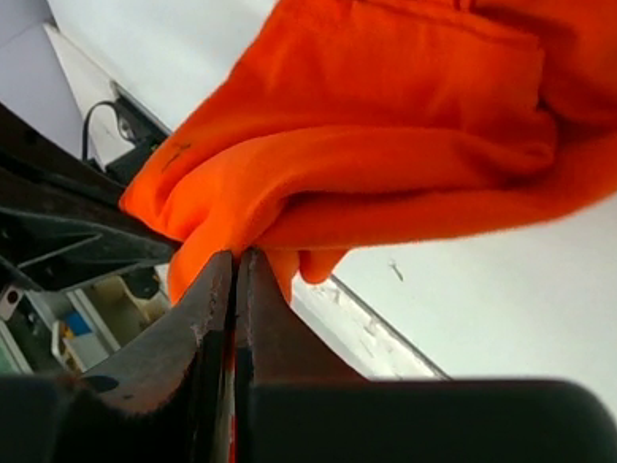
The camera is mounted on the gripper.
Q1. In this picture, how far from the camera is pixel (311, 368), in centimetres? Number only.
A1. 8.1

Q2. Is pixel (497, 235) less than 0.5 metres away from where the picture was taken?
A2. yes

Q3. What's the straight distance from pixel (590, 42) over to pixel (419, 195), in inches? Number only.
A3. 2.7

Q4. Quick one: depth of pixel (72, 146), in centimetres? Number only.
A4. 92.7

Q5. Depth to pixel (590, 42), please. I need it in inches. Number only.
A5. 7.4

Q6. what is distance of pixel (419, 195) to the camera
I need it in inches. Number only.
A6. 7.4

